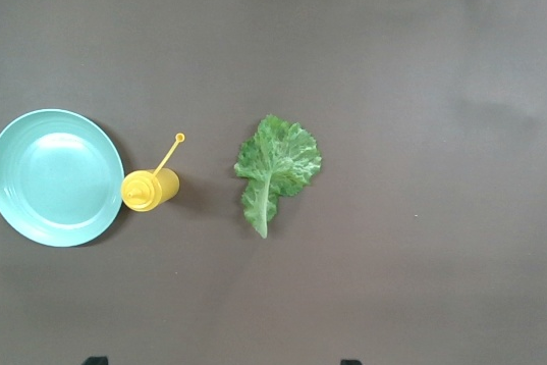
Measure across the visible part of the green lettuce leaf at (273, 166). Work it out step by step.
Physical size ~ 14.0 cm
Opposite edges: (243, 204), (303, 130)
Size in the image = sqrt((303 - 243)**2 + (204 - 130)**2) = 95 px
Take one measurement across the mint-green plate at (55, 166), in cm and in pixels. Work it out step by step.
Physical size ~ 19.9 cm
Opposite edges: (56, 109), (56, 246)
Size in the image = 246 - 109 = 137 px
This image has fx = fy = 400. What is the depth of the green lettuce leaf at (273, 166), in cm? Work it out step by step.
Distance = focal length * physical size / size in the image = 400 * 14.0 / 95 = 58.9 cm
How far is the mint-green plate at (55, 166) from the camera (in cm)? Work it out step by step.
Distance = focal length * physical size / size in the image = 400 * 19.9 / 137 = 58.1 cm
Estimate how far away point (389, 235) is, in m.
0.61
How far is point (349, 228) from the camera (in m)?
0.61
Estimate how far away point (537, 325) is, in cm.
63.6
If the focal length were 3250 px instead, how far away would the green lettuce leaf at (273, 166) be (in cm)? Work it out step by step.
Distance = focal length * physical size / size in the image = 3250 * 14.0 / 95 = 478.9 cm
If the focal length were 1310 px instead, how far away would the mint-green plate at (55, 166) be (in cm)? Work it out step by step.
Distance = focal length * physical size / size in the image = 1310 * 19.9 / 137 = 190.3 cm
